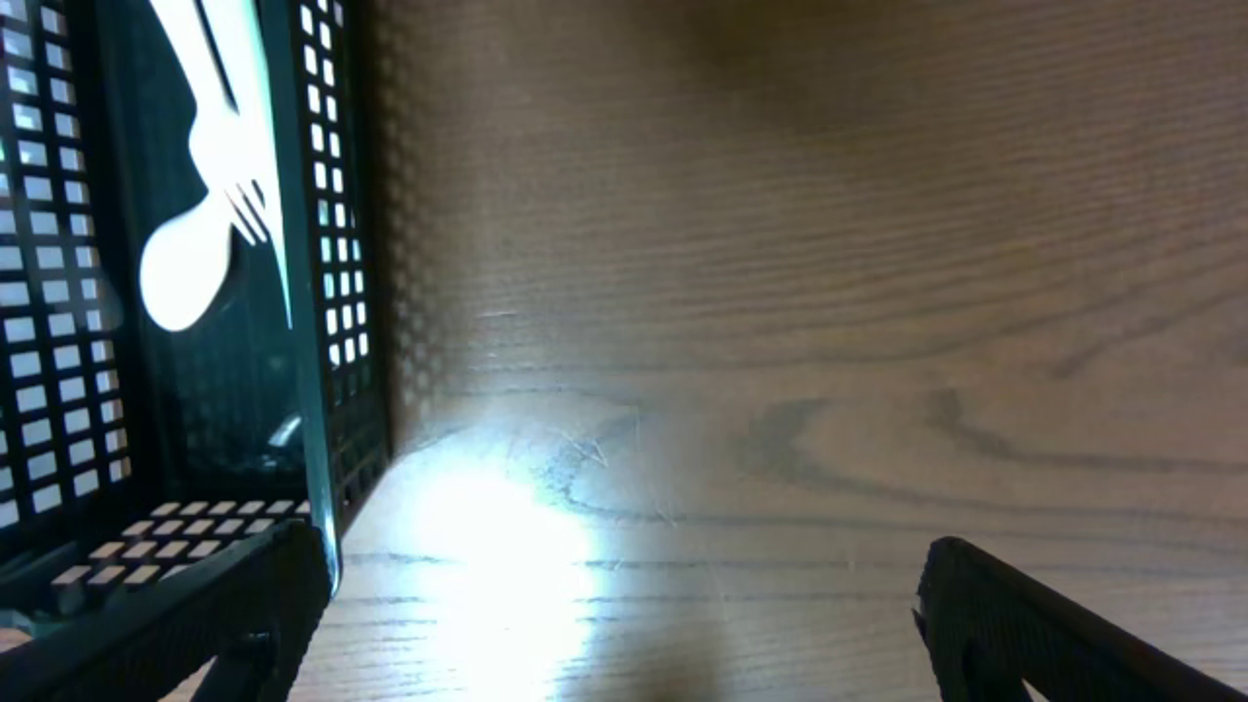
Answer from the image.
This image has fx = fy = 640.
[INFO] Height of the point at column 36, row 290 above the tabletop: 47 mm.
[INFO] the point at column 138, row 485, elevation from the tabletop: 16 mm.
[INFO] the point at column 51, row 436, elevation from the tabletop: 49 mm.
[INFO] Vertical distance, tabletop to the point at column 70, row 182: 27 mm.
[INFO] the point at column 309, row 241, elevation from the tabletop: 78 mm.
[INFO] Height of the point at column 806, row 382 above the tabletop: 0 mm.
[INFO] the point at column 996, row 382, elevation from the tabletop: 0 mm.
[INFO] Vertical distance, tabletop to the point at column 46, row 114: 30 mm.
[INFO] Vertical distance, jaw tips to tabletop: 180 mm.
